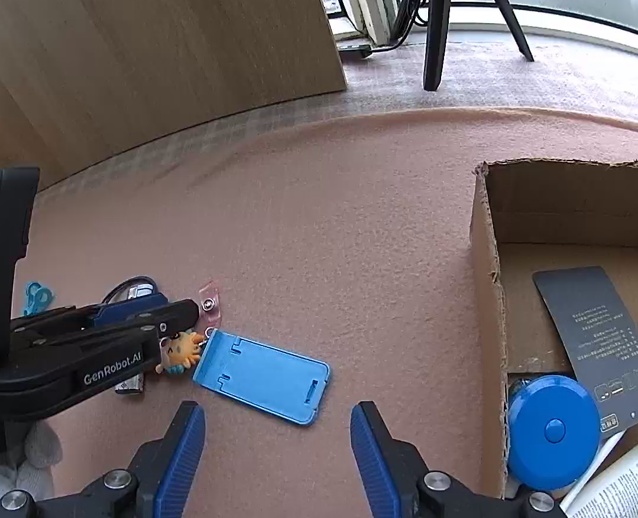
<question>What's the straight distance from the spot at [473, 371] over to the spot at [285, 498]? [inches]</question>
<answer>About 4.7 in.</answer>
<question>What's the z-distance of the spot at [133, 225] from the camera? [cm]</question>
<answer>About 30.3 cm.</answer>
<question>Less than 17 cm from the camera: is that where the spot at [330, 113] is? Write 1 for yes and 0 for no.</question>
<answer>0</answer>
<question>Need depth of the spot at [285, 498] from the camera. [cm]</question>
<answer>About 15.9 cm.</answer>
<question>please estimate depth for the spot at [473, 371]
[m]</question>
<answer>About 0.173 m.</answer>
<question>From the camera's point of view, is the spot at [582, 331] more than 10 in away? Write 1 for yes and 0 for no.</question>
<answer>0</answer>
